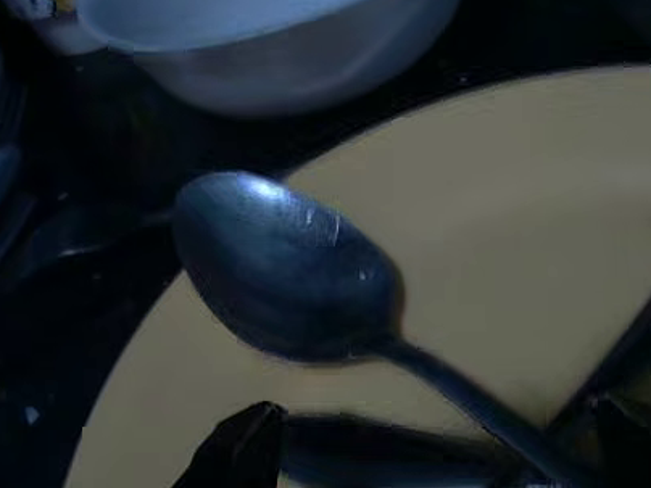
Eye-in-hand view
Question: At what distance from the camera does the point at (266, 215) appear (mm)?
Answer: 151mm

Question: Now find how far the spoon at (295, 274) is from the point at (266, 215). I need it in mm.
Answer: 15mm

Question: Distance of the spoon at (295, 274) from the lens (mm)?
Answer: 148mm

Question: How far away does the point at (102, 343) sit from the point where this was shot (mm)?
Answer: 188mm

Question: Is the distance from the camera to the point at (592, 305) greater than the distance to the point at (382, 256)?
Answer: No

